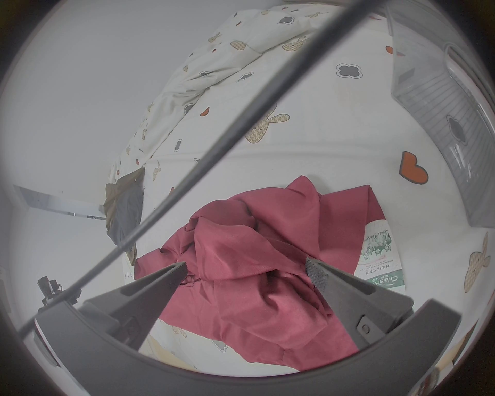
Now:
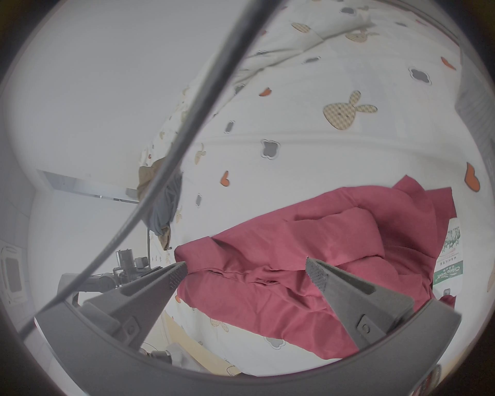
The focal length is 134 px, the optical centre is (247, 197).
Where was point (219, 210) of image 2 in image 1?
[167, 224]
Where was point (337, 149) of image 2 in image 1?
[249, 162]
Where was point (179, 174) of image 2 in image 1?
[140, 191]
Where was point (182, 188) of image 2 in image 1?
[143, 204]
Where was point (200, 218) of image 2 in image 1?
[156, 232]
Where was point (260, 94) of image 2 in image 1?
[201, 114]
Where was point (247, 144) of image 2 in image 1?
[187, 162]
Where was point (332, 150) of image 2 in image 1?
[245, 164]
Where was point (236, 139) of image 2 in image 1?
[180, 157]
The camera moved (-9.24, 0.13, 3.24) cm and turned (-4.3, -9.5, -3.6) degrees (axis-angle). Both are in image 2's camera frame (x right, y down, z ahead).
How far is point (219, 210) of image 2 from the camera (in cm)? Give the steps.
Match in image 1: (167, 224)
Lens distortion: too large to triangulate
Depth by eye ≈ 33.6 cm
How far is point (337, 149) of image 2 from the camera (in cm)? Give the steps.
Match in image 1: (249, 162)
Lens distortion: too large to triangulate
Depth by eye ≈ 16.7 cm
